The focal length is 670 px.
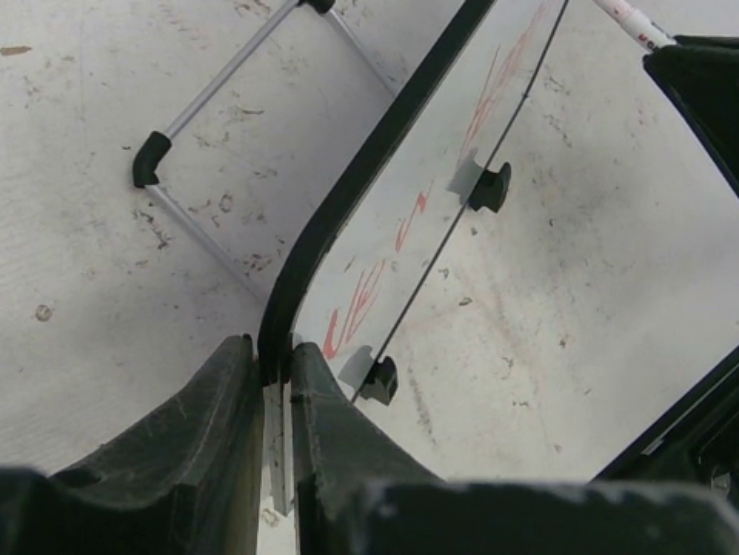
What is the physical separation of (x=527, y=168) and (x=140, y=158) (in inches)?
10.63

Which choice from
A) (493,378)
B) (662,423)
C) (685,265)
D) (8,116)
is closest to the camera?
(8,116)

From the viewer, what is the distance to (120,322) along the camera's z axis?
278 mm

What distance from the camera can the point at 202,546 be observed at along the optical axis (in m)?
0.06

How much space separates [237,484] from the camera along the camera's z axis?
90mm

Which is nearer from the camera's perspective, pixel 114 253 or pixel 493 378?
pixel 114 253

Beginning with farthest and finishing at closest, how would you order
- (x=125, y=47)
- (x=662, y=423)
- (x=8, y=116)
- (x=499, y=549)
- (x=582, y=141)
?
(x=662, y=423), (x=582, y=141), (x=125, y=47), (x=8, y=116), (x=499, y=549)

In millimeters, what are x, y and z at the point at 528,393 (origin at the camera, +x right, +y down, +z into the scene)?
(101, 75, 442)

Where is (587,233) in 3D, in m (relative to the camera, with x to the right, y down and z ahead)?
(0.155, -0.031, 0.496)

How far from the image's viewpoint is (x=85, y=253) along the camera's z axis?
271 mm

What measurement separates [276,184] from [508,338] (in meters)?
0.19

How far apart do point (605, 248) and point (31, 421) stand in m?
0.41

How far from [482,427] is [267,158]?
0.21 m

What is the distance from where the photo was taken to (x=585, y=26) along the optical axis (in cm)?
51.8

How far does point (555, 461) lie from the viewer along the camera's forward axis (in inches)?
17.83

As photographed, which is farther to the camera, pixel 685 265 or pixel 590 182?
pixel 685 265

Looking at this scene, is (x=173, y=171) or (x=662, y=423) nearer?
(x=173, y=171)

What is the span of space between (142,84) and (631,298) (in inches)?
15.46

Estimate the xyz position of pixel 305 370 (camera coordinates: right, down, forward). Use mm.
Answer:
(-12, 17, 118)

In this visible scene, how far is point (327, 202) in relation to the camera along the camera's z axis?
124 millimetres

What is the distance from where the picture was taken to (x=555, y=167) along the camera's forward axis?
479 millimetres

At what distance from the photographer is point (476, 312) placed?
1.367 ft

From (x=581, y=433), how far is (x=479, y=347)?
115mm
